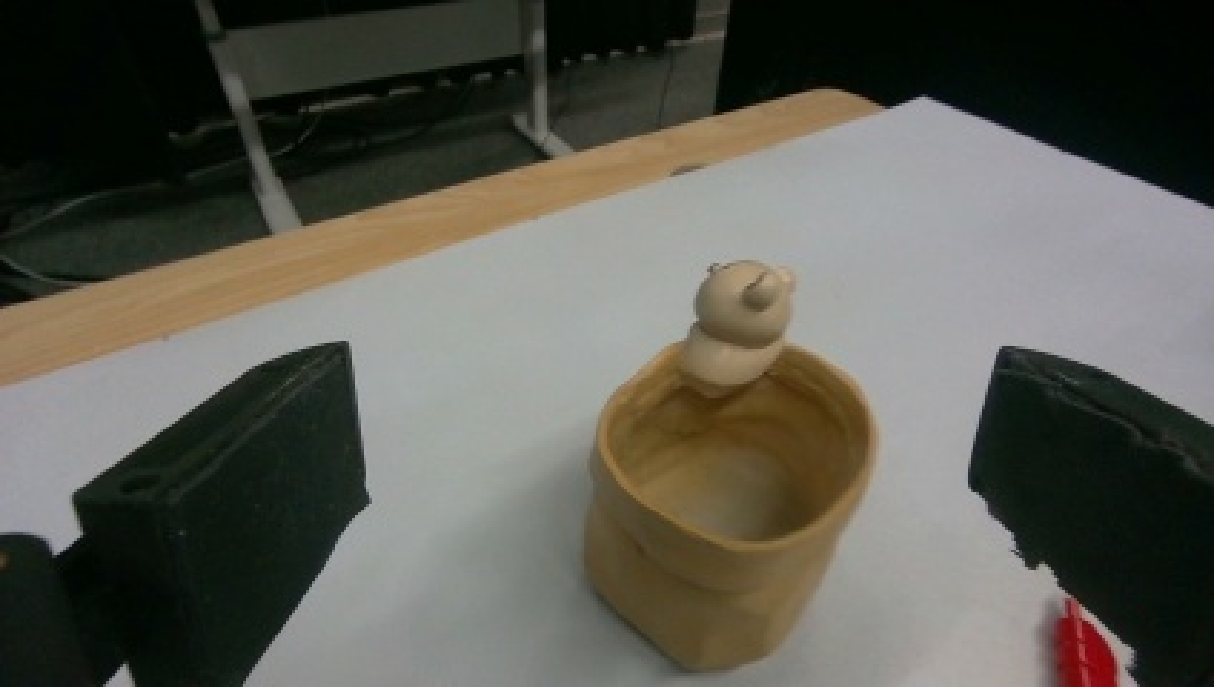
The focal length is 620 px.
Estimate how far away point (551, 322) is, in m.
0.314
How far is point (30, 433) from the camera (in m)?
0.252
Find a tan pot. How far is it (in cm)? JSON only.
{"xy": [731, 476], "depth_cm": 22.8}
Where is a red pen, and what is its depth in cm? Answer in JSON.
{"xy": [1086, 654], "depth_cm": 19.5}
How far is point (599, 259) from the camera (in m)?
0.355
